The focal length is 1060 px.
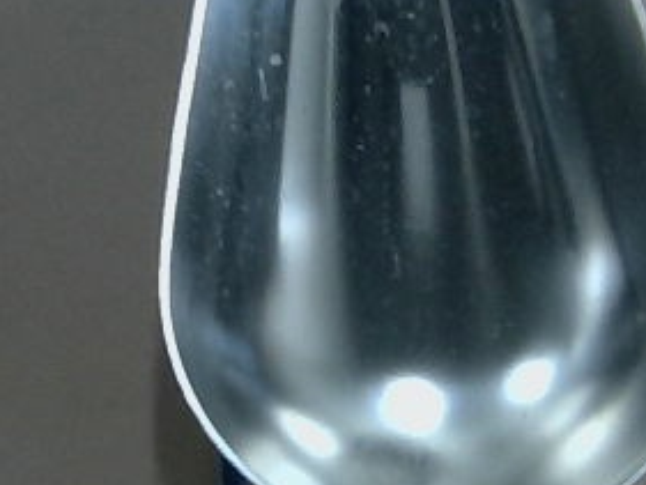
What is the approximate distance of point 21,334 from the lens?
23.0 cm

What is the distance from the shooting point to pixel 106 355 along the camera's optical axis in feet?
0.755

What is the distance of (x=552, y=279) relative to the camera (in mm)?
216

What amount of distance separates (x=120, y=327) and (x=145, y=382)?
13 millimetres

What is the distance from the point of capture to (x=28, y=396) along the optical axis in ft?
0.752

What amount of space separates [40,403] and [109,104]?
0.068m

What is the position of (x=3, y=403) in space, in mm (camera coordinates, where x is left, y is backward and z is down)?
(70, -229, 35)

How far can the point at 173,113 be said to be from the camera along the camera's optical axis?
0.233 m

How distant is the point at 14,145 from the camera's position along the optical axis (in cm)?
23.2

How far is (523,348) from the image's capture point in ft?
0.699

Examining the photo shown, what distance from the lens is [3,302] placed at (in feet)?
0.755

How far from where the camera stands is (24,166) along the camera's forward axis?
232mm

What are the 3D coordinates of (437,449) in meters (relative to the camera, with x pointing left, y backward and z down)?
(-0.022, -0.208, 0.041)

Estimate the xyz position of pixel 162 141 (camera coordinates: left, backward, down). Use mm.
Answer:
(35, -233, -22)
